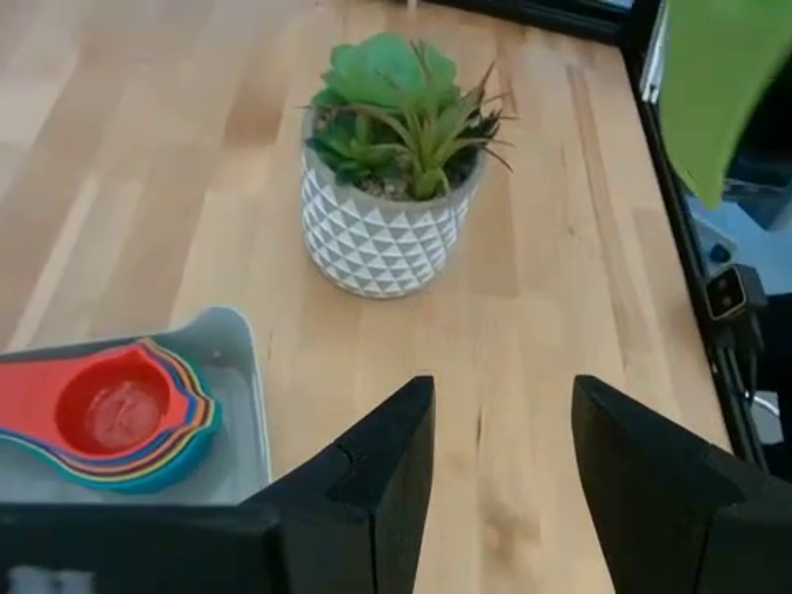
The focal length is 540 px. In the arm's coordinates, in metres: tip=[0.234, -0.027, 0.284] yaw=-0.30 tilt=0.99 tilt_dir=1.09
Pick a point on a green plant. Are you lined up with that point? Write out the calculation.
Green plant: at (405, 131)
Going straight down, the gripper lands at: (349, 585)
Error right in the picture ≈ -0.009 m (measured parallel to the ground, though from here the point appears right of the landing spot)
Error up in the picture ≈ 0.230 m
Picture right, in the arm's axes = (cos(yaw), sin(yaw)) = (cos(-0.30), sin(-0.30)) = (0.955, -0.296)
Picture up, in the arm's axes = (-sin(yaw), cos(yaw)) = (0.296, 0.955)
Move = error right × picture right + error up × picture up = -0.009 × (0.955, -0.296) + 0.230 × (0.296, 0.955) = (0.059, 0.222) m
Goal = tip + move = (0.234, -0.027) + (0.059, 0.222) = (0.293, 0.195) m
Length of the move = √(0.059² + 0.222²) = 0.230 m
Lined up (within 0.02 m)? 0.230 ≥ 0.02, so no
